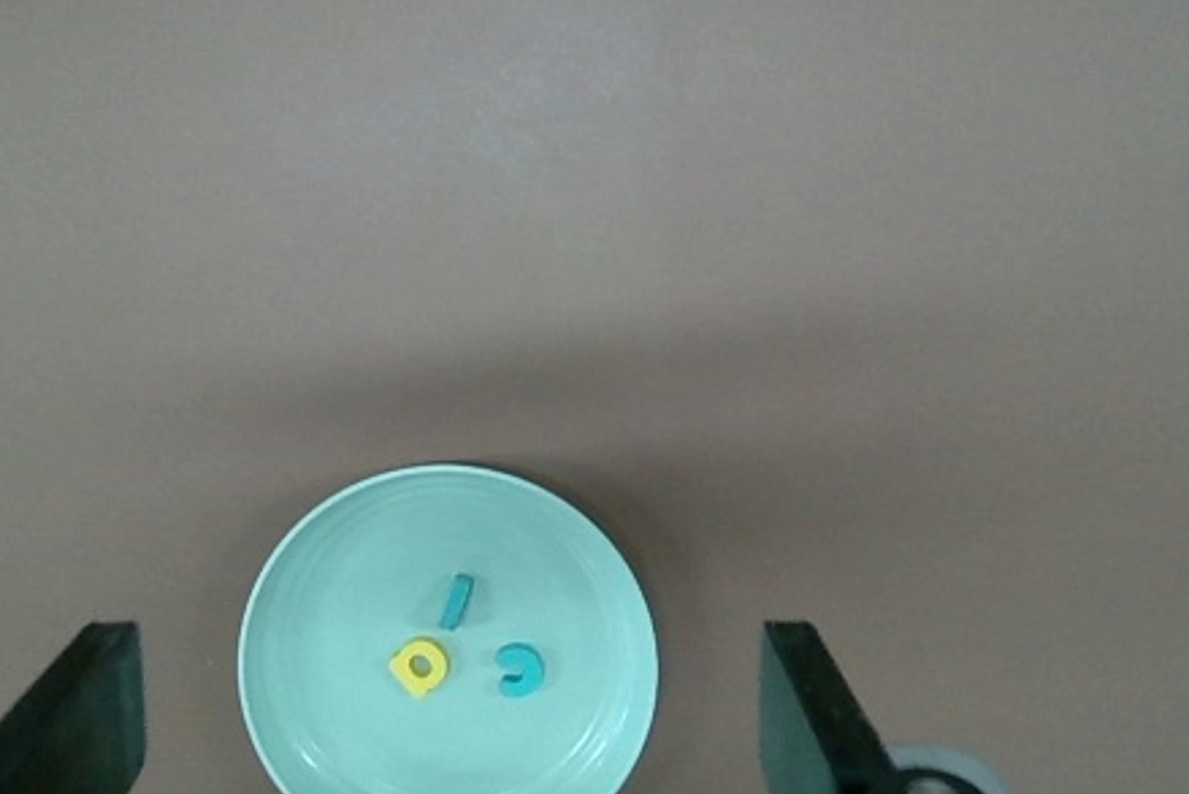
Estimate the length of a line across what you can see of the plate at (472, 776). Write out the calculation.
True size ≈ 19.7 cm
Edges: (239, 669), (656, 669)
Size in pixels = 656 − 239 = 417 px
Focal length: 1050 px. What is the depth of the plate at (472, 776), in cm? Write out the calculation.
Depth = focal length × true size ÷ size in pixels = 1050 × 19.7 ÷ 417 = 49.6 cm
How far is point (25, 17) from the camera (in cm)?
50.8
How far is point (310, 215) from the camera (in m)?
0.510
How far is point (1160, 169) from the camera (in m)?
0.500
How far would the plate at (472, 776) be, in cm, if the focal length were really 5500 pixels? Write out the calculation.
Depth = focal length × true size ÷ size in pixels = 5500 × 19.7 ÷ 417 = 259.8 cm
